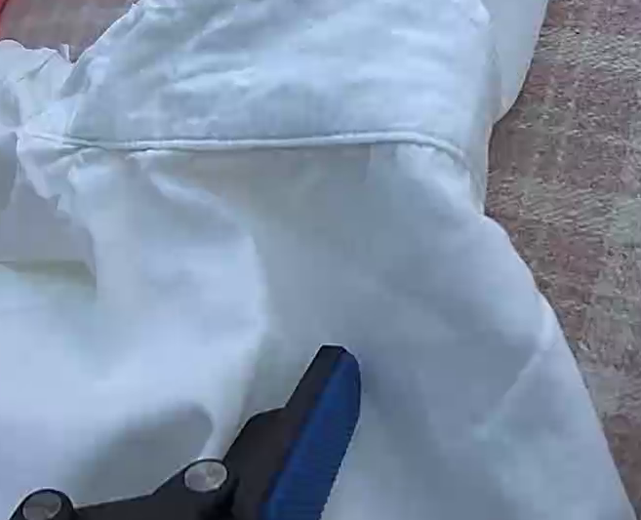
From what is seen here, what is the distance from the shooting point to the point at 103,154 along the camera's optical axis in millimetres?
120

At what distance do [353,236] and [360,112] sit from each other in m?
0.021

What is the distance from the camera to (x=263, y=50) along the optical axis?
102 mm

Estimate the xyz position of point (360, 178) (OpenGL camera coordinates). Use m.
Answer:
(0.006, 0.013, -0.097)

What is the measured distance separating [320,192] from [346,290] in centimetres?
1.8

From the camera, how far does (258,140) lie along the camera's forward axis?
103 mm

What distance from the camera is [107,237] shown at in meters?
0.120

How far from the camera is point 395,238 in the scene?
0.099m

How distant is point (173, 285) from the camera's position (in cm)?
11.6

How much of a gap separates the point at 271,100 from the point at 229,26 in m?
0.018

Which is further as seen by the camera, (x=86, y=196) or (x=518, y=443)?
(x=86, y=196)

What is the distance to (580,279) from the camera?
10.6 centimetres

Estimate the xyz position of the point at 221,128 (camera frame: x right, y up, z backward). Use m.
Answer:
(-0.018, 0.023, -0.105)

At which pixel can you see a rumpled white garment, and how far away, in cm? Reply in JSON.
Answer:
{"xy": [269, 175], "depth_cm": 10.5}

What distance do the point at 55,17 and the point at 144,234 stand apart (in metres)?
0.231

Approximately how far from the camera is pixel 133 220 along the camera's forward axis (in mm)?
119

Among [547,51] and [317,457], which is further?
[547,51]
